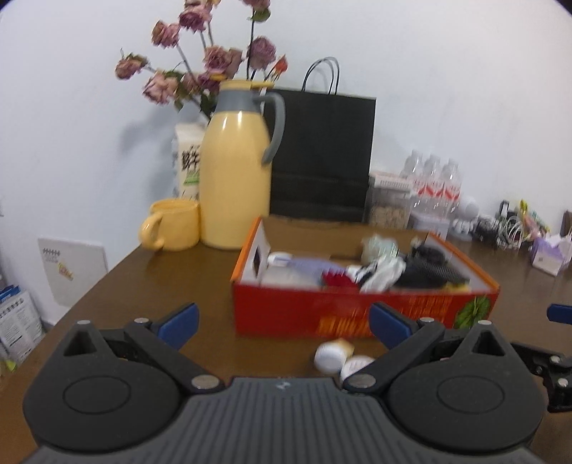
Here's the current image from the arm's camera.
If a person described the white cap near (354, 363) as being to the left of the jug here, did they make an error?

yes

With x increasing to the right across the image, is the x-coordinate of the jug less than that of the white cap near (354, 363)?

yes

Which direction should the jug be pushed, toward the camera or away from the camera, so it ends up the same distance from the lens as the white cap near (354, 363)?

toward the camera

Sliding a ruler held flat across the picture from its top edge downward, which of the jug or the white cap near (354, 363) does the ruler reach first?

the jug

By the rule that equal-sized things look smaller with distance, which of two equal-sized objects at these positions would seem largest, the white cap near (354, 363) or the jug?

the white cap

